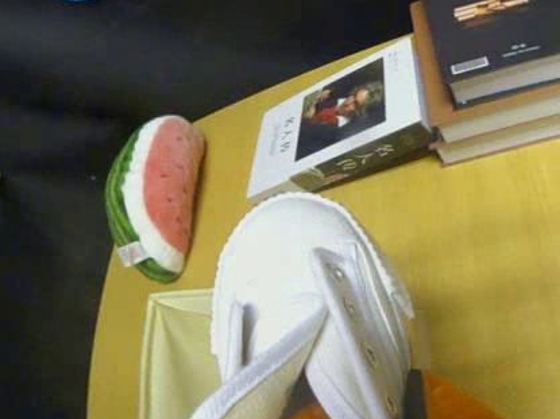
Q1. Tell me the distance from the viewpoint to the spot at pixel [331, 116]. Use metres.
A1. 0.537

Q2. What's the range from the camera to the spot at pixel [168, 162]? Use metres.
A2. 0.661

Q3. Which would the camera see as farther away: the spot at pixel [512, 301] or the spot at pixel [223, 49]?
A3. spot at pixel [223, 49]

Q4. Could you work out the distance between the spot at pixel [223, 49] and the spot at pixel [168, 162]? Use metres.
A4. 0.289

Q5. the spot at pixel [42, 255] or the spot at pixel [159, 359] nearer to camera
A5. spot at pixel [159, 359]

Q6. what depth is the spot at pixel [489, 256] at
Use metres.
A6. 0.389

